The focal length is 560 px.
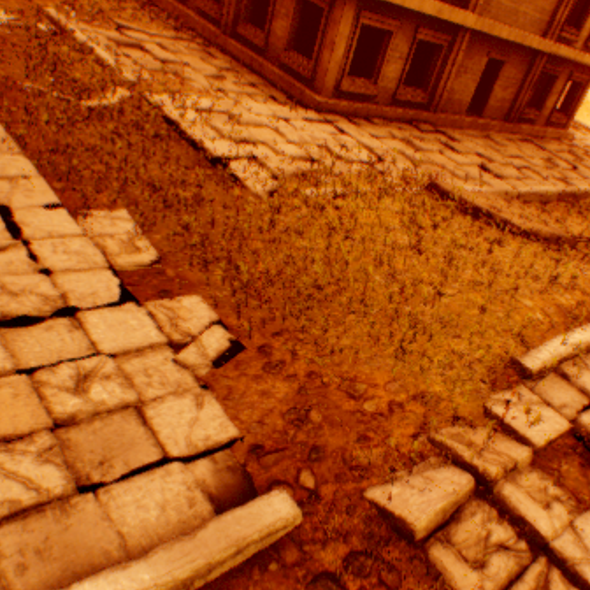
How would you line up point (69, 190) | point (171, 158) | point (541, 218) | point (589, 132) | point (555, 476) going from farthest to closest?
point (589, 132) > point (541, 218) > point (171, 158) > point (69, 190) > point (555, 476)

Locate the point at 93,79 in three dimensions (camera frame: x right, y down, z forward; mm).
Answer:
(-4254, -4571, 13444)

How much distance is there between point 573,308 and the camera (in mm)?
8667

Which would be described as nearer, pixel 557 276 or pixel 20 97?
pixel 557 276

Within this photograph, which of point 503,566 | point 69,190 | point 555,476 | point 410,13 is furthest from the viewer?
point 410,13

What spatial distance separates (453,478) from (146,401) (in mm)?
3303

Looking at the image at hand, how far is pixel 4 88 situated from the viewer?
12.3 metres

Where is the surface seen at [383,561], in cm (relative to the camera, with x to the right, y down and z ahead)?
(82, 245, 486)

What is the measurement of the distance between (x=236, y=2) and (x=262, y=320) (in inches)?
578

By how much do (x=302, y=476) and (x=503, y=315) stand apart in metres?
3.87

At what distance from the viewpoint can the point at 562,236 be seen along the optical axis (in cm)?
1169

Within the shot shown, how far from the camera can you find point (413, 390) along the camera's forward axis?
642 cm

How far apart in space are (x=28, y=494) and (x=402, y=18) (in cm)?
1629

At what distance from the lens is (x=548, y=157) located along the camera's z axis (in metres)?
21.3

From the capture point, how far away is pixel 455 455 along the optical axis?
18.1ft

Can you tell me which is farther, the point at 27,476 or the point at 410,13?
the point at 410,13

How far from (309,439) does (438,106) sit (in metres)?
16.3

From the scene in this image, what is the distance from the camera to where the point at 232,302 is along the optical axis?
8.02 m

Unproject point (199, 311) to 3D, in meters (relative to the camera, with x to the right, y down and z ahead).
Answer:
(-1.22, 0.26, 7.65)

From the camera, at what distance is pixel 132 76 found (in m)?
14.1

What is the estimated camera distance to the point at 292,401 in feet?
21.1

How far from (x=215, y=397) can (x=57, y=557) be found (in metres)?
2.35

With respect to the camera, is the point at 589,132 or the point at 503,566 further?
the point at 589,132
